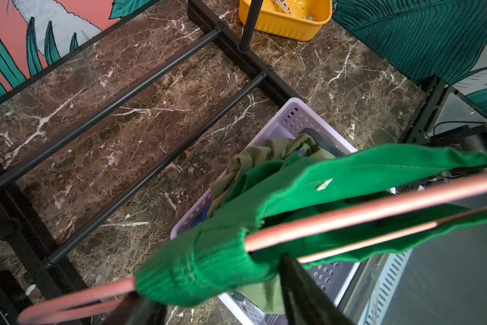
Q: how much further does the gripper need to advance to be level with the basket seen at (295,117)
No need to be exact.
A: 0.32 metres
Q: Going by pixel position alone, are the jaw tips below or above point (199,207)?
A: below
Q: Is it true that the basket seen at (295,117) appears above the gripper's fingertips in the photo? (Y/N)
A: Y
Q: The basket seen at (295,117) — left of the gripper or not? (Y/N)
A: N
